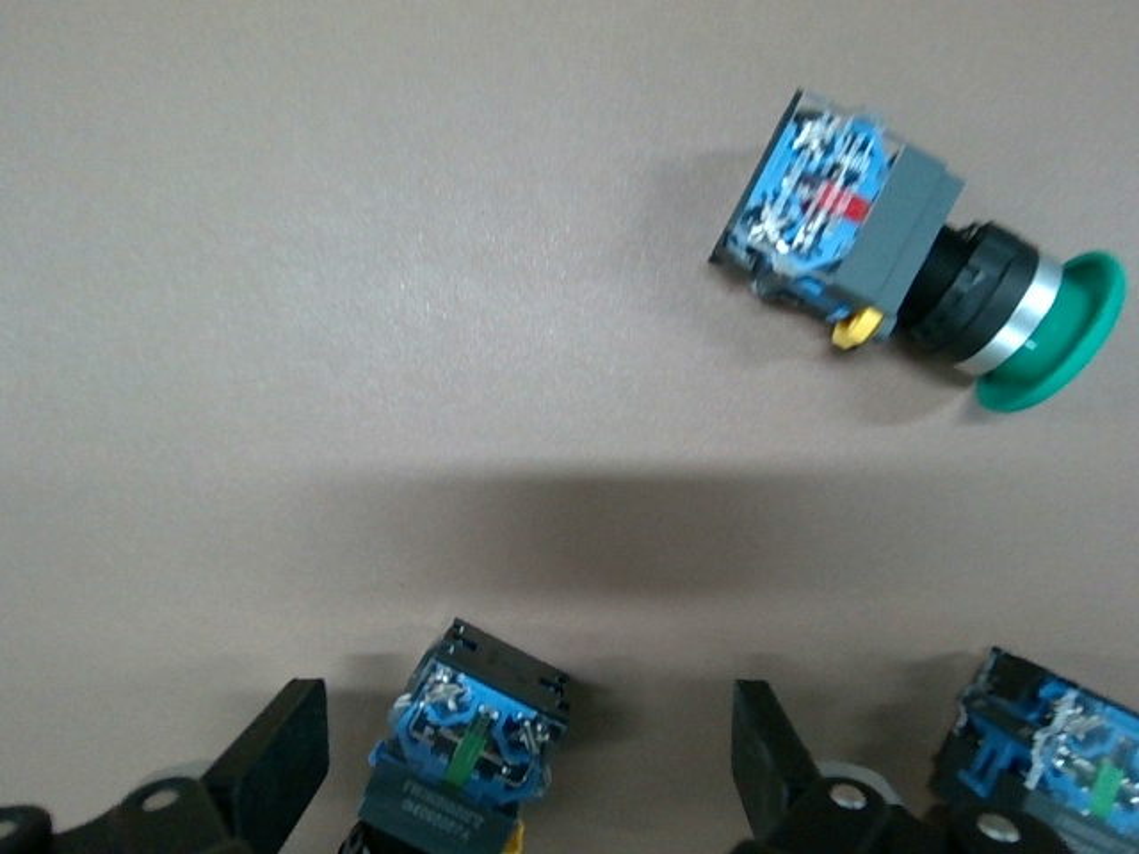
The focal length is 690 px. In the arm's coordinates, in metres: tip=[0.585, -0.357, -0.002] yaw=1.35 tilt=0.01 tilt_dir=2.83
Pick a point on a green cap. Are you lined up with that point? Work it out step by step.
Green cap: pixel (1074, 330)
Going straight down, the gripper lands at: (531, 695)
Offset right in the picture ~ 0.115 m
Offset up in the picture ~ 0.082 m
Picture right, in the arm's axes = (cos(yaw), sin(yaw)) = (cos(1.35), sin(1.35)) = (0.219, 0.976)
Picture up, in the arm's axes = (-sin(yaw), cos(yaw)) = (-0.976, 0.219)
Move = offset right * picture right + offset up * picture up = 0.115 * (0.219, 0.976) + 0.082 * (-0.976, 0.219) = (-0.055, 0.130) m
Goal = tip + move = (0.585, -0.357) + (-0.055, 0.130) = (0.530, -0.227) m
Length of the move = sqrt((-0.055)**2 + 0.130**2) = 0.141 m
Lined up (within 0.02 m)? 0.141 >= 0.02, so no
